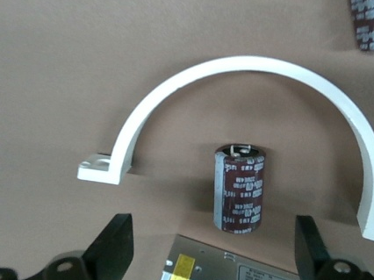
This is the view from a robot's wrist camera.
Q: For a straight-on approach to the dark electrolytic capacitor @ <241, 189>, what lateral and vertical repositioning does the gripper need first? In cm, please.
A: Approximately 1.4 cm to the right and 1.5 cm up.
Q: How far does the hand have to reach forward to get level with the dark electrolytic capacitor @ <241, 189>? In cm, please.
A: Something like 3.0 cm.
